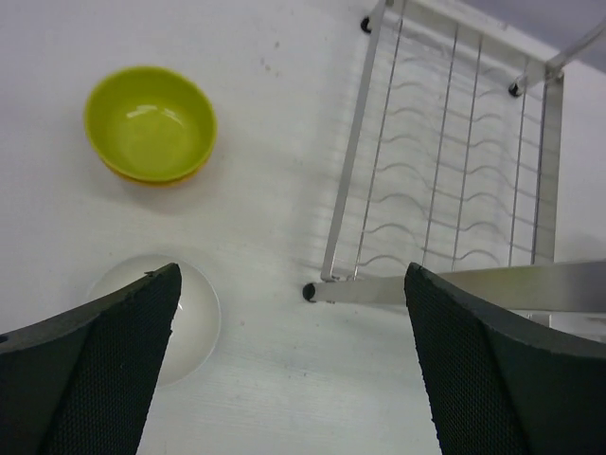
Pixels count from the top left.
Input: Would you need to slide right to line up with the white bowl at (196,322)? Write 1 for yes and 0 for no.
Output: 0
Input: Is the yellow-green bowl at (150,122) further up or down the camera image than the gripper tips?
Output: up
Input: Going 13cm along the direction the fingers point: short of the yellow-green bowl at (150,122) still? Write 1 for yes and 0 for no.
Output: 1
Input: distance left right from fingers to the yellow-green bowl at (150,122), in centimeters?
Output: left: 15.2cm
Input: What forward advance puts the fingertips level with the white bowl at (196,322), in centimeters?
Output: about 10.3cm
